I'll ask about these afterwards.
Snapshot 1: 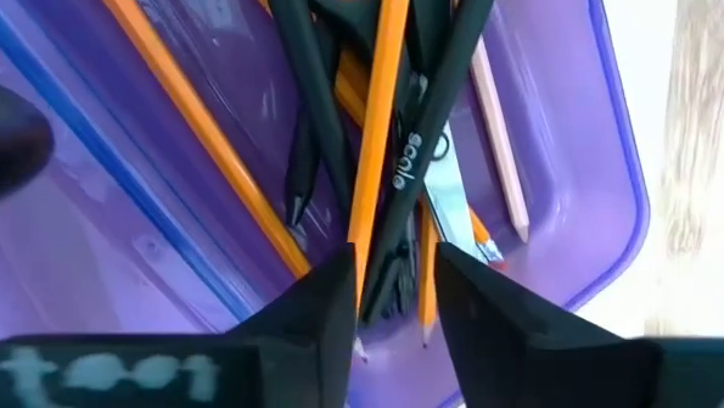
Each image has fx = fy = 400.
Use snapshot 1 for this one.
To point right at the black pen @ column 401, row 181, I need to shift 1 mm right and 16 mm up.
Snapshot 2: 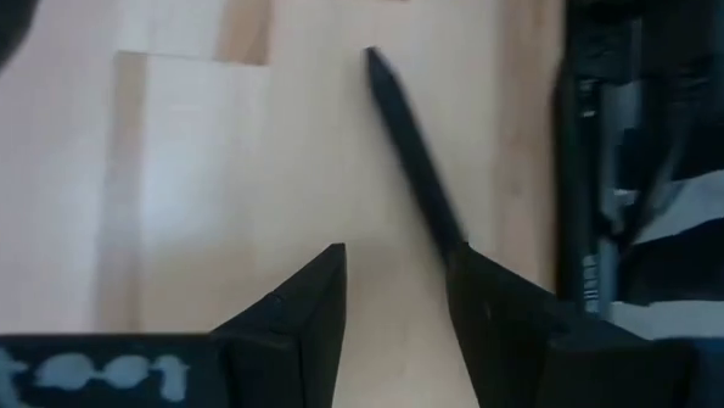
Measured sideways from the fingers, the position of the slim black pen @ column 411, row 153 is 4 mm right.
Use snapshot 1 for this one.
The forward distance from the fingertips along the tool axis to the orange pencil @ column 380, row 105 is 13 mm.
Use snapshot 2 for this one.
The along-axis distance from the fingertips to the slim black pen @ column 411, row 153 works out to 19 mm.
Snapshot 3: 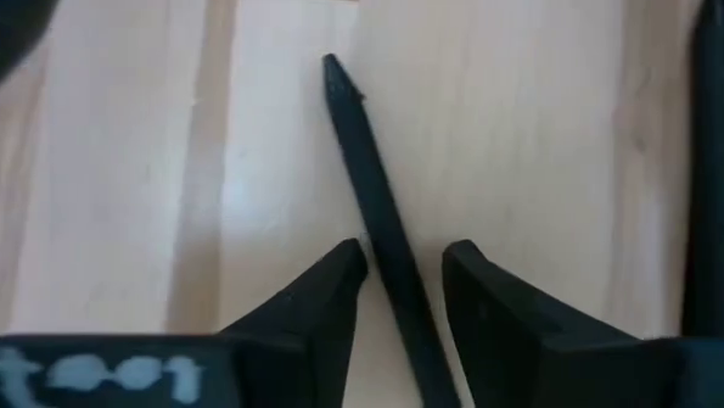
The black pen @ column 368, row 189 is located 22 mm from the end effector's fingertips.
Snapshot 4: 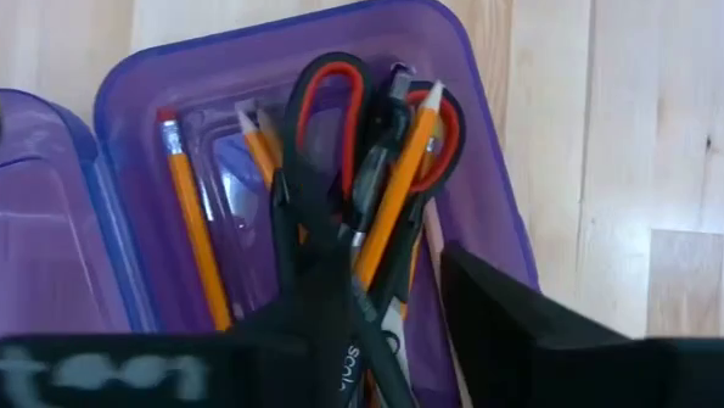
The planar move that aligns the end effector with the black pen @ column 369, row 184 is 8 mm left and 9 mm up.
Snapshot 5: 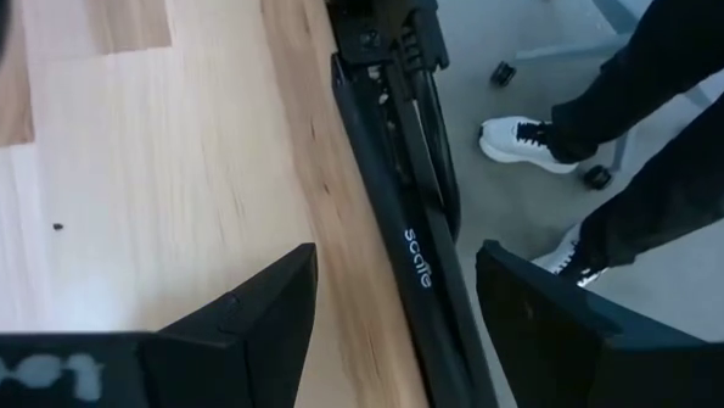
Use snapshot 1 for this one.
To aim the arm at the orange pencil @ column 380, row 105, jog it 6 mm left and 41 mm up.
